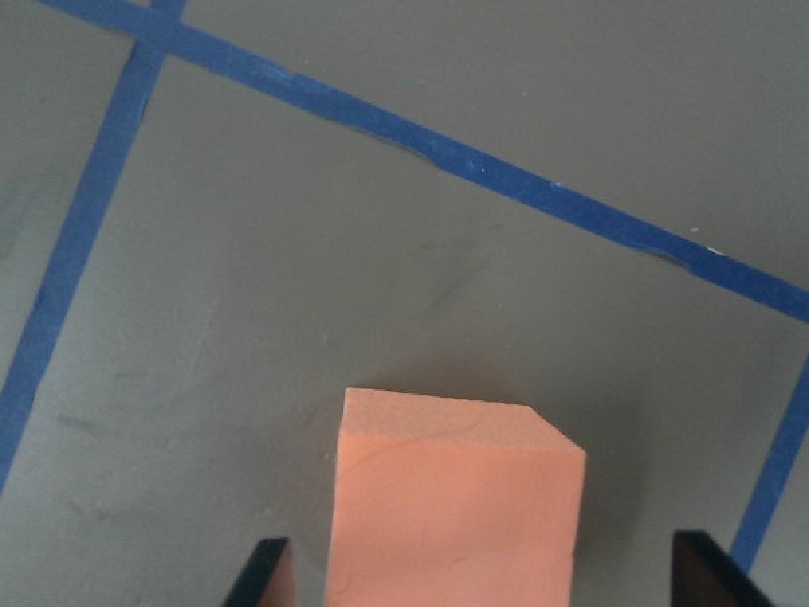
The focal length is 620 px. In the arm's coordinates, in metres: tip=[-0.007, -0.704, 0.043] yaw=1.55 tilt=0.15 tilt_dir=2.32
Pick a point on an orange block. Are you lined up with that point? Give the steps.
Orange block: at (458, 496)
Going straight down, the gripper lands at: (478, 548)
Error right in the picture ~ -0.007 m
Error up in the picture ~ 0.019 m
Picture right, in the arm's axes = (cos(yaw), sin(yaw)) = (cos(1.55), sin(1.55)) = (0.021, 1.000)
Picture up, in the arm's axes = (-sin(yaw), cos(yaw)) = (-1.000, 0.021)
Move = error right * picture right + error up * picture up = -0.007 * (0.021, 1.000) + 0.019 * (-1.000, 0.021) = (-0.019, -0.007) m
Target = tip + move = (-0.007, -0.704) + (-0.019, -0.007) = (-0.026, -0.711) m
Length of the move = sqrt((-0.019)**2 + (-0.007)**2) = 0.02025 m
Lined up (within 0.02 m)? 0.02025 >= 0.02, so no
